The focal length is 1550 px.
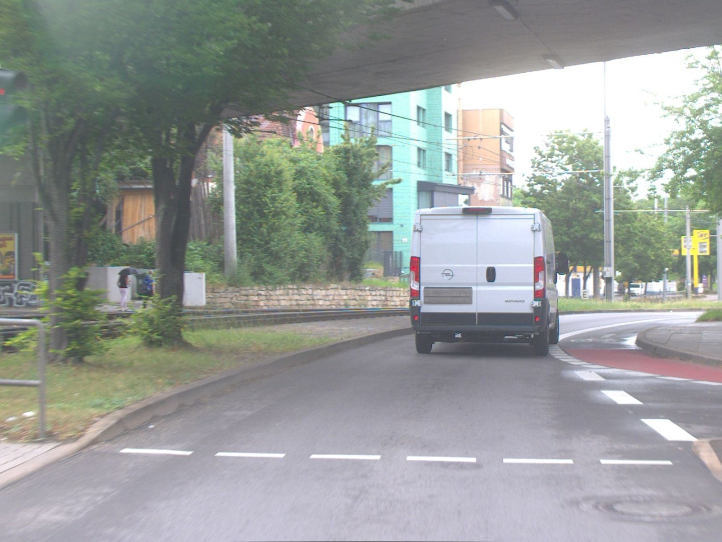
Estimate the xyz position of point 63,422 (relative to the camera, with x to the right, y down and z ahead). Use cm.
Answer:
(-230, 116, 1195)

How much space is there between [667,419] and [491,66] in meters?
24.5

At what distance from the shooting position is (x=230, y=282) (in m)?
71.7

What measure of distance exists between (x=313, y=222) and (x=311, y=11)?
60.2 meters

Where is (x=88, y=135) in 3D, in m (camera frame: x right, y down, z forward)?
(-2.85, -1.41, 16.19)

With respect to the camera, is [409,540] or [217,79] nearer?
[409,540]

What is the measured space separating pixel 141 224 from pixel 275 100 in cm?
5935

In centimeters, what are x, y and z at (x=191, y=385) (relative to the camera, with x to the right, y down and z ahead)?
(-171, 114, 1560)

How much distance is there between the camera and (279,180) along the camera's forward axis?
7468 cm

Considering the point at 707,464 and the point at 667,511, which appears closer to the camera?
the point at 667,511

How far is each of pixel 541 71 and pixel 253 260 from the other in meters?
35.2

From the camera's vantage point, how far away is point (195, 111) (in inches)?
678

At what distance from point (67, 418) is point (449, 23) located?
2128cm

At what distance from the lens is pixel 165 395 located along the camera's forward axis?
14428 millimetres

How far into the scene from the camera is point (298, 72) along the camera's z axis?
18.8 meters

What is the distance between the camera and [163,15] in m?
14.5

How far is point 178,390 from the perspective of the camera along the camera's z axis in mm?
14957

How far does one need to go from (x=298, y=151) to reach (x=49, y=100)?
2582 inches

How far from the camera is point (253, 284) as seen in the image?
71.9 metres

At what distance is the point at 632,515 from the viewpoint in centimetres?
909

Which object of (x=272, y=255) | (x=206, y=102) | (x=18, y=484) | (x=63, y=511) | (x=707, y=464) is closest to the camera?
(x=63, y=511)

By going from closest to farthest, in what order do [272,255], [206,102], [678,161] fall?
1. [206,102]
2. [678,161]
3. [272,255]

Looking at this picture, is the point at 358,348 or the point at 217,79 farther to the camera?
the point at 358,348
